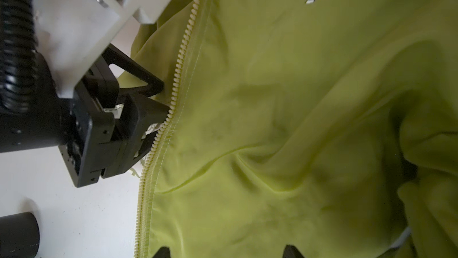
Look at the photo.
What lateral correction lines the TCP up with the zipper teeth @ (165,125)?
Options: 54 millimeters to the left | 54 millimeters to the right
54 millimeters to the left
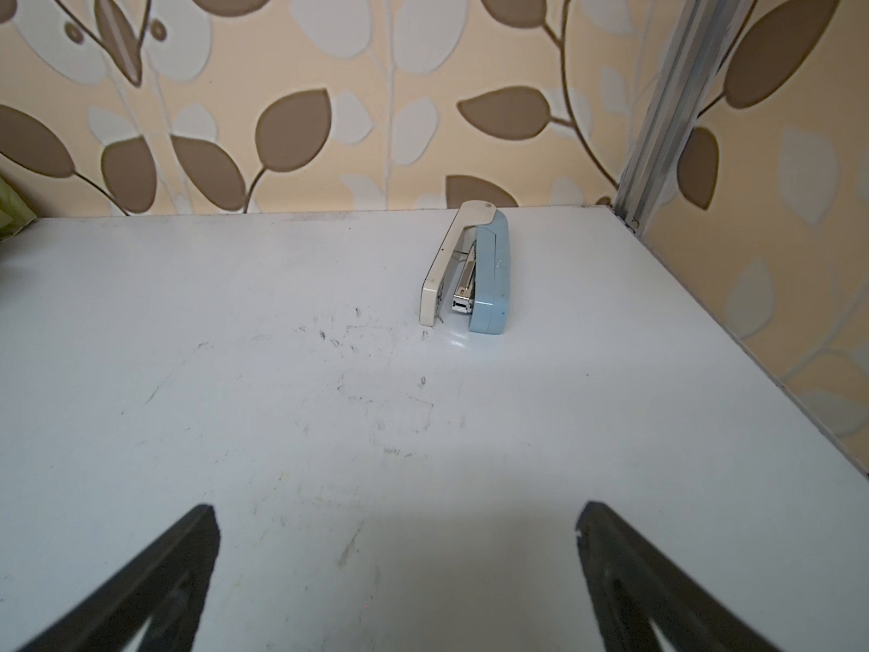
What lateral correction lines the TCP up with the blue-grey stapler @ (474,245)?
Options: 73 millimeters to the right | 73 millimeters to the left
73 millimeters to the right
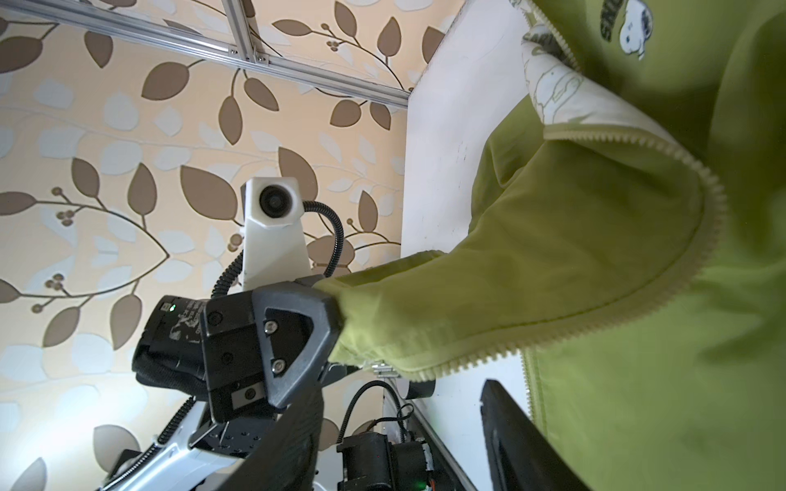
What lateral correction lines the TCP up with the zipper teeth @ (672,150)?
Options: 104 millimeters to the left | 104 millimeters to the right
104 millimeters to the right
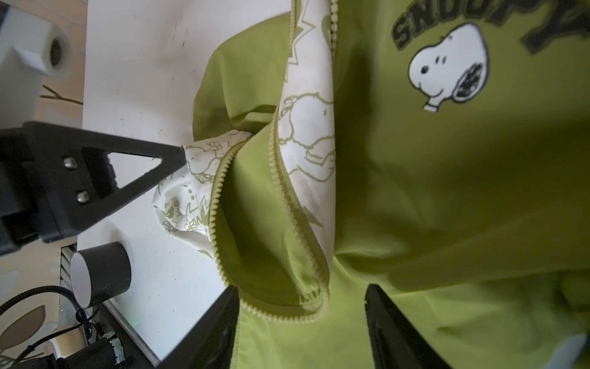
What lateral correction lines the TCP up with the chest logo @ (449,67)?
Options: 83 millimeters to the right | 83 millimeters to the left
83 millimeters to the right
